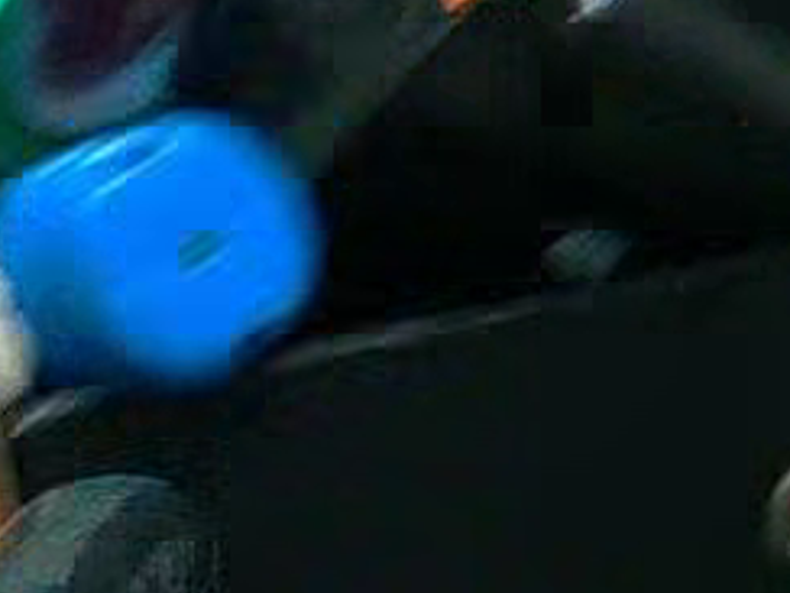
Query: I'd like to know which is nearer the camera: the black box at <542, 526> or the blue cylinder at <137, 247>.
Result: I'd say the blue cylinder.
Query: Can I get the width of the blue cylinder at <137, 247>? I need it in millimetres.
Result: It's about 47 millimetres across.
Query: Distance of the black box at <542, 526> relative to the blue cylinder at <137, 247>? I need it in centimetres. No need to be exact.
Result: 10 centimetres
